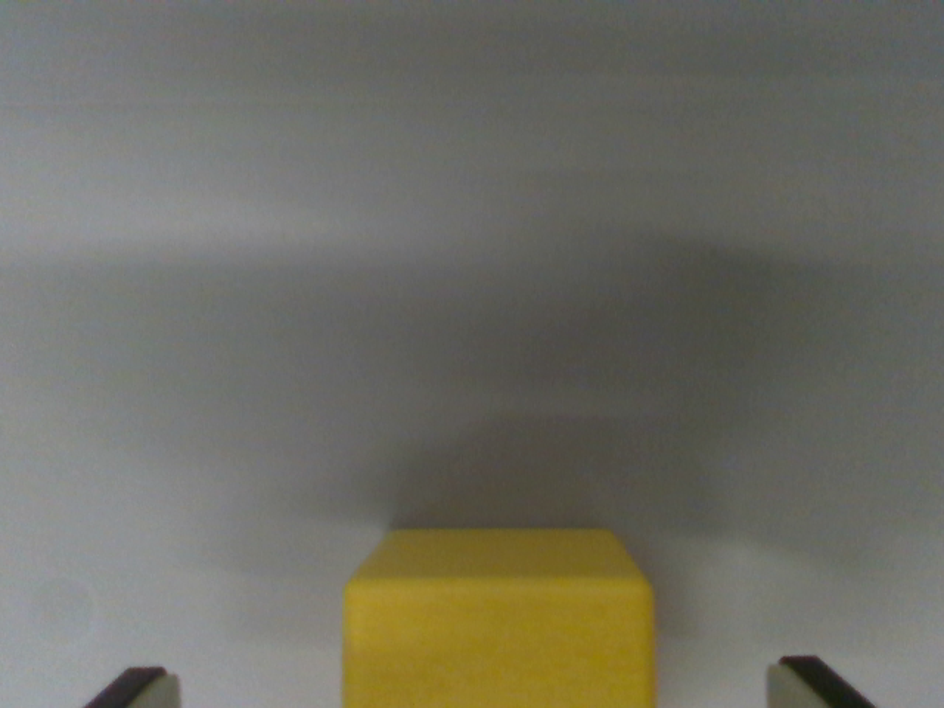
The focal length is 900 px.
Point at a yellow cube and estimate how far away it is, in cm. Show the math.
Location: (463, 618)
Edges: (344, 618), (652, 618)
Size in the image = 652 − 344 = 308 px
Real size ≈ 4.3 cm
Depth = focal length × real size / size in the image = 900 × 4.3 / 308 = 12.6 cm
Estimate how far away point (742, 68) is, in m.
0.163
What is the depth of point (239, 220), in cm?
16.7
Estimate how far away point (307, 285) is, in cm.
16.7
